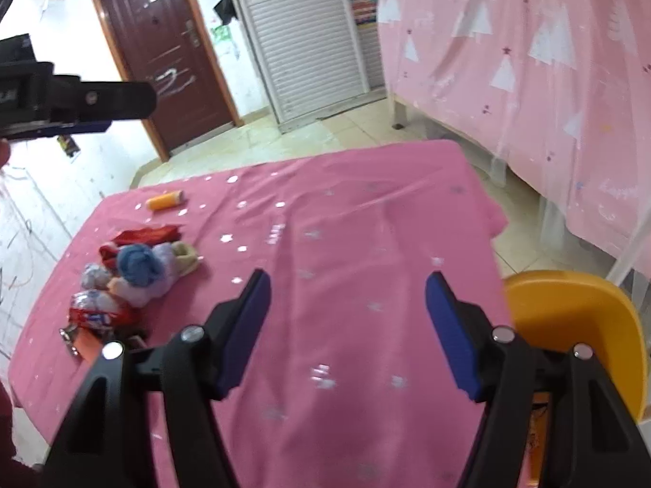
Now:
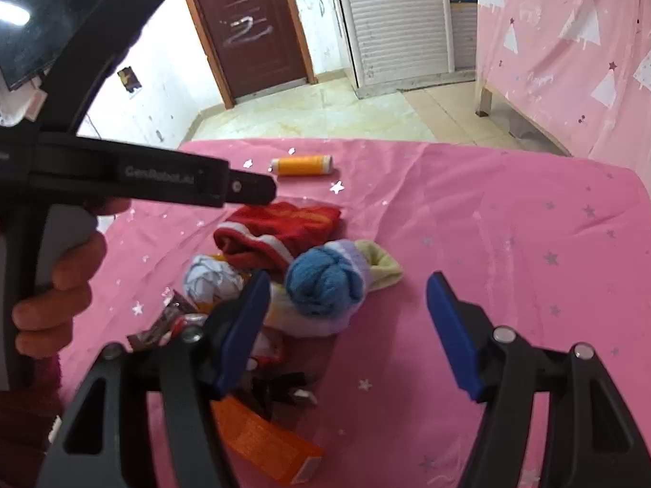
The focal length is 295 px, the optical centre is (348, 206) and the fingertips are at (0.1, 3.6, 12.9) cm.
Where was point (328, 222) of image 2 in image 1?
[165, 234]
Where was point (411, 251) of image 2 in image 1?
[214, 246]
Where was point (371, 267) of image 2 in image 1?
[177, 257]
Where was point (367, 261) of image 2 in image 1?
[174, 253]
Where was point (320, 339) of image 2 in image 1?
[151, 307]
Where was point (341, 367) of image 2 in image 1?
[162, 325]
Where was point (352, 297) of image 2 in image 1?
[152, 271]
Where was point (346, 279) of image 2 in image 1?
[145, 259]
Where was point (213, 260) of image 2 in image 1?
[96, 264]
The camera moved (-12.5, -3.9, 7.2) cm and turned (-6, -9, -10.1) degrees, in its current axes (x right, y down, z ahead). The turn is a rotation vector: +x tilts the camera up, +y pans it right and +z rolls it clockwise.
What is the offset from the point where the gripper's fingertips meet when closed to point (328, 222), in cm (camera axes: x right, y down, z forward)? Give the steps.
In image 1: (165, 234)
Lens distortion: too large to triangulate
Depth ~ 19.9 cm
Right of the camera = (x - centre x) * depth / focal length = (328 - 348) * 19.9 / 295 = -1.3 cm
Down from the camera = (y - centre y) * depth / focal length = (222 - 206) * 19.9 / 295 = 1.1 cm
From the fingertips = (right, down, depth) - fingertips = (-1.3, 1.1, 19.9) - (0.1, 3.6, 12.9) = (-1.4, -2.5, 7.0) cm
Would the fingertips close on that exact spot? no
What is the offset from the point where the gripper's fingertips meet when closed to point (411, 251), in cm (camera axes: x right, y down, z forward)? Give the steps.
In image 1: (214, 246)
Lens distortion: too large to triangulate
Depth ~ 19.1 cm
Right of the camera = (x - centre x) * depth / focal length = (411 - 348) * 19.1 / 295 = 4.1 cm
Down from the camera = (y - centre y) * depth / focal length = (251 - 206) * 19.1 / 295 = 2.9 cm
From the fingertips = (right, down, depth) - fingertips = (4.1, 2.9, 19.1) - (0.1, 3.6, 12.9) = (4.0, -0.7, 6.2) cm
Would the fingertips close on that exact spot? no
